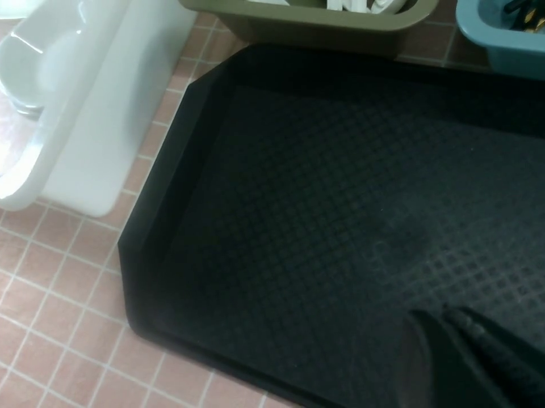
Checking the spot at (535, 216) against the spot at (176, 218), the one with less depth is the spot at (535, 216).
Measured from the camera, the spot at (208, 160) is 20 inches away.
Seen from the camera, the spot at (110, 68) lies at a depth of 17 inches.
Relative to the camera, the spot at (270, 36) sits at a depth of 19 inches.
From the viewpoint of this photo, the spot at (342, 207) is 18 inches away.
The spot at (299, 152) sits 19 inches from the camera.
